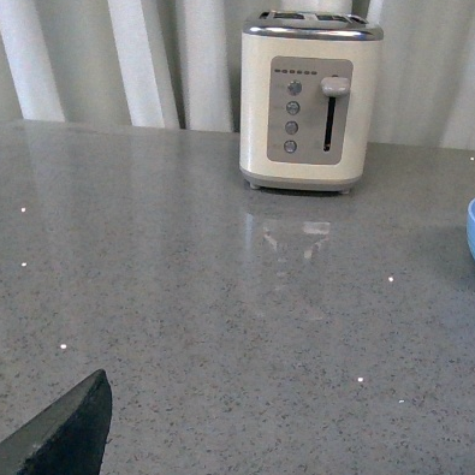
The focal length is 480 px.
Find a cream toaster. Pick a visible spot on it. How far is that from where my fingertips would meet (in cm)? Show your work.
Where the fingertips would meet: pixel (303, 388), depth ~ 10.2 cm
Cream toaster: pixel (308, 63), depth ~ 49.8 cm
Ahead = object depth - fingertip depth = 49.8 - 10.2 = 39.6 cm
Right of the fingertips ~ 4.0 cm
Down from the fingertips ~ -25.5 cm
Distance = sqrt(ahead**2 + right**2 + down**2) = sqrt(39.6**2 + 4.0**2 + (-25.5)**2) = 47.3 cm
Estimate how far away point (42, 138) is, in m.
0.782
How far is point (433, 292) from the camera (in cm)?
41.5
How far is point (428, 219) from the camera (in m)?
0.548
